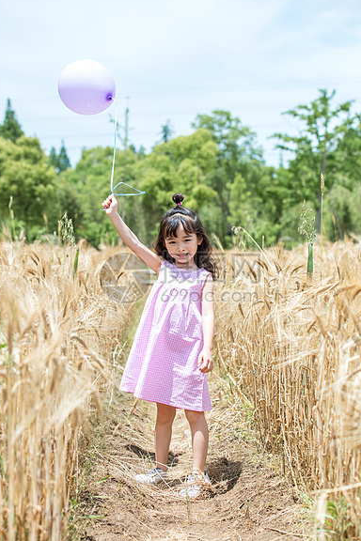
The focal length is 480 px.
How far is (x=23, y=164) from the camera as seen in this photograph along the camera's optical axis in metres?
20.6

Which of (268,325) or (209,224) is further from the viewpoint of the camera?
(209,224)

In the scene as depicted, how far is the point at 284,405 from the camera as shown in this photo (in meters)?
2.03

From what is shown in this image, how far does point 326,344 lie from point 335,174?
16.6 meters

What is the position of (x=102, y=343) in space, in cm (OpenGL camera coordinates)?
(-45, -43, -279)

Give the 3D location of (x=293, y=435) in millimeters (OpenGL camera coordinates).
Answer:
(469, -683, -1964)

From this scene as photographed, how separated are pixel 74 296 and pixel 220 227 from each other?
28.3 metres

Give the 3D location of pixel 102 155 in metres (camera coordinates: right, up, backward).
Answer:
(-7.28, 10.68, -44.39)

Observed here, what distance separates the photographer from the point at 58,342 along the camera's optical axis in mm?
1261

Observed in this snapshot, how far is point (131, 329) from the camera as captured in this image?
14.4ft

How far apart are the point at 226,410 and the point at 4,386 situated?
1.99 meters

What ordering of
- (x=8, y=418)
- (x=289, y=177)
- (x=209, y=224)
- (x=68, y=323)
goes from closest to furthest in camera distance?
(x=8, y=418) < (x=68, y=323) < (x=289, y=177) < (x=209, y=224)

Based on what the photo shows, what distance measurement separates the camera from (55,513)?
125cm

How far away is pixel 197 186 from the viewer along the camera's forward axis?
74.9 ft

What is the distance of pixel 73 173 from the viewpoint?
173 ft

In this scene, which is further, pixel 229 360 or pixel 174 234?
pixel 229 360

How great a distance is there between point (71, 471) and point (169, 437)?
79cm

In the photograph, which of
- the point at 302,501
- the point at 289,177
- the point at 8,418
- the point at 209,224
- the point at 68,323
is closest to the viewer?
the point at 8,418

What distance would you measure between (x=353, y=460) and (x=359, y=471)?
1.3 inches

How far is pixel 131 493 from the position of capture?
2.06m

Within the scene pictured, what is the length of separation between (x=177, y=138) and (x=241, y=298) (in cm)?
2201

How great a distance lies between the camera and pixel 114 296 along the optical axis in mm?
3337

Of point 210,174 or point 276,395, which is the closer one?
point 276,395
